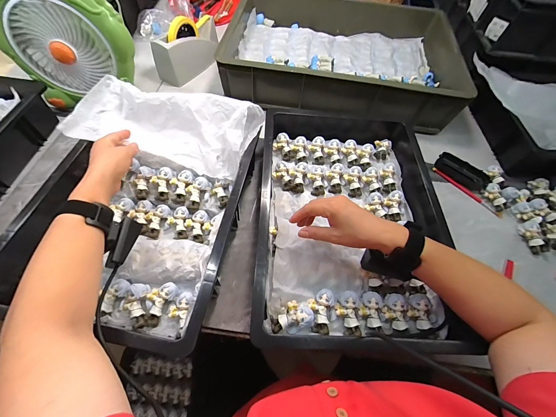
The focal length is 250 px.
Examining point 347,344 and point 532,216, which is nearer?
point 347,344

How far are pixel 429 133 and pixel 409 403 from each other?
1.899 feet

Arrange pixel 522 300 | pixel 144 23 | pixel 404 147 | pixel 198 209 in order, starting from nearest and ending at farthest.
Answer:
pixel 522 300 < pixel 198 209 < pixel 404 147 < pixel 144 23

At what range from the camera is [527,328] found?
0.269 meters

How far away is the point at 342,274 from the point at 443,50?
62.2 centimetres

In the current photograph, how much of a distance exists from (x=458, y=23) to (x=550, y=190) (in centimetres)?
54.2

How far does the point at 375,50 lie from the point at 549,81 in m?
0.402

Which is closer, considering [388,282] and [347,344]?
[347,344]

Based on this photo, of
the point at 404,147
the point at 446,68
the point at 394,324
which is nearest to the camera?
the point at 394,324

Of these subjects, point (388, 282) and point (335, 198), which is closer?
point (335, 198)

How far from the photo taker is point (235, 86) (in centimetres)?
62.0

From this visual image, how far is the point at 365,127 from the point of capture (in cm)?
58.3

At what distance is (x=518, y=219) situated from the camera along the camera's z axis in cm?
47.3

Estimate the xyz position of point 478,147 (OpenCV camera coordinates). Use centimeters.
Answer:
(44.9, -13.6, 56.4)

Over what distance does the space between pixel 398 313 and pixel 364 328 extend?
55 mm

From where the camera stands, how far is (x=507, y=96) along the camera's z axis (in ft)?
1.853

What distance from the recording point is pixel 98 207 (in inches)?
12.46

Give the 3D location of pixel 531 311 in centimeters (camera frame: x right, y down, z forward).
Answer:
(27.6, 11.2, 27.5)

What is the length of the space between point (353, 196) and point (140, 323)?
0.425 m

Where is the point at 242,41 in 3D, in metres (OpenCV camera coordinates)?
(-0.097, -0.460, 0.693)

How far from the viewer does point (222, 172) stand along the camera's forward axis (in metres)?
0.466

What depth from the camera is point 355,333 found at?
0.368 metres

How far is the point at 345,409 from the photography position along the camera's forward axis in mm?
258
